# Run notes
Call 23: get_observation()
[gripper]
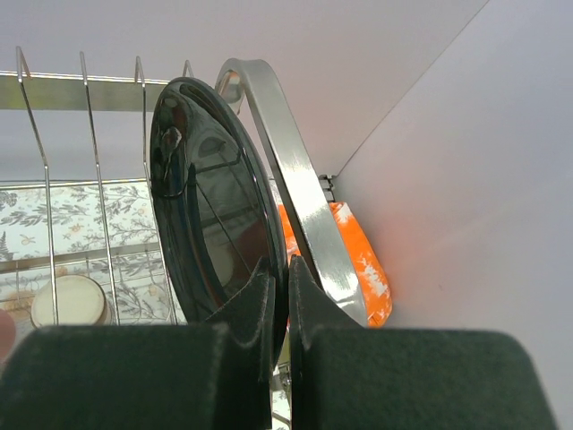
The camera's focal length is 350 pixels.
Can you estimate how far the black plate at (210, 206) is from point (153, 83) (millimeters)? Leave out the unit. 107
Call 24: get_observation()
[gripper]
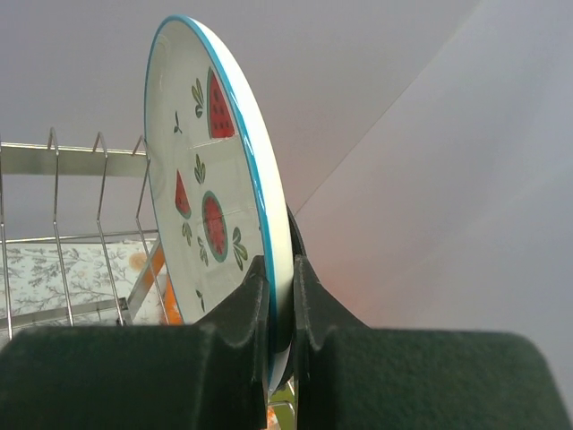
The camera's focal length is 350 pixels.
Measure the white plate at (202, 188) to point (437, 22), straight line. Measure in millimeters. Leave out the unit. 444
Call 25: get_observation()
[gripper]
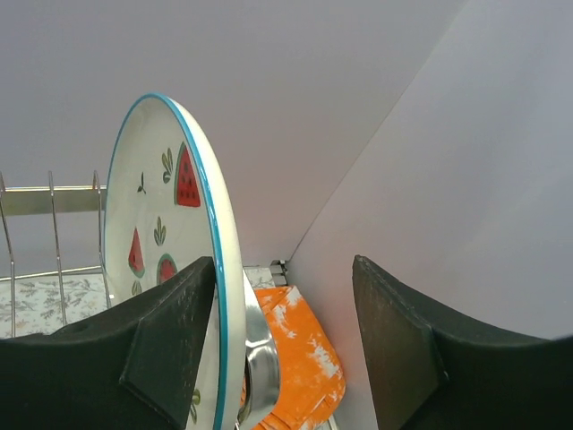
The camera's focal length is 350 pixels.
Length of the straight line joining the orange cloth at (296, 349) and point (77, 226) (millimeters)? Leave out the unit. 412
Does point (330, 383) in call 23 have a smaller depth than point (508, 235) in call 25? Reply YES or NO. YES
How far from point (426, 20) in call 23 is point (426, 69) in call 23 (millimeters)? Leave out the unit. 93
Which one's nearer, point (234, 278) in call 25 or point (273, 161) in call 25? point (234, 278) in call 25
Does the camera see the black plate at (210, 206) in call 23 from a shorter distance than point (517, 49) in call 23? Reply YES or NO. YES
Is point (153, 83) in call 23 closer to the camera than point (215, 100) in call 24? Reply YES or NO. NO
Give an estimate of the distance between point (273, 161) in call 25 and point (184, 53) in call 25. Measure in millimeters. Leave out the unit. 217
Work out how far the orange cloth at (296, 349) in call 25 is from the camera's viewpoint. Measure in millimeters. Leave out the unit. 604
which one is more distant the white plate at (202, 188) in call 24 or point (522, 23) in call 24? point (522, 23) in call 24
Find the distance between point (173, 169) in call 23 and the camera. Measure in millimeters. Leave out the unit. 207
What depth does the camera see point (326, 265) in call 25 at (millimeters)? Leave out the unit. 689
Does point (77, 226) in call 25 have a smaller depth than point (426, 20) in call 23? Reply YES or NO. NO
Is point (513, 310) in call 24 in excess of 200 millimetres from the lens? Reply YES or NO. YES
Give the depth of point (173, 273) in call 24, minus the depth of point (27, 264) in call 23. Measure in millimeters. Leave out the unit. -205
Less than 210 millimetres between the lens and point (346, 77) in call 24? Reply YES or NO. NO
